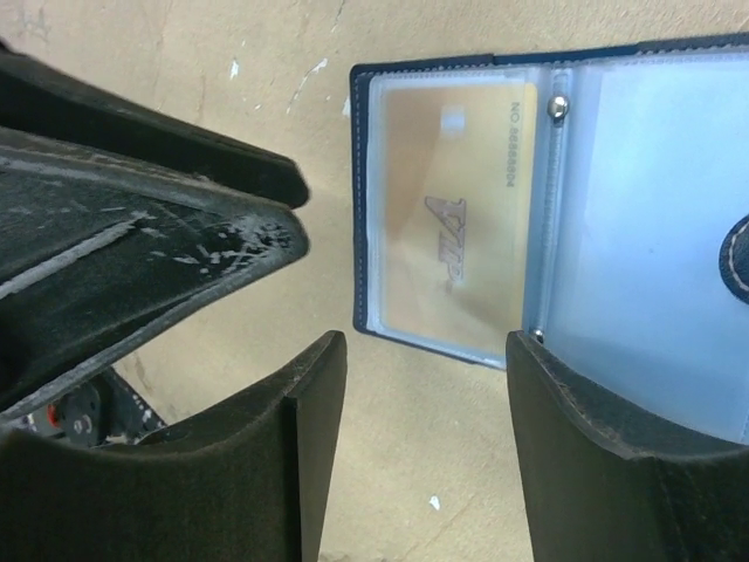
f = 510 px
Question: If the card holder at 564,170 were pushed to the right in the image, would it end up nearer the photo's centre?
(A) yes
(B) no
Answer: B

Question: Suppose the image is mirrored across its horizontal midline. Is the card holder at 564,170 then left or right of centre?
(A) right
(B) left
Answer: A

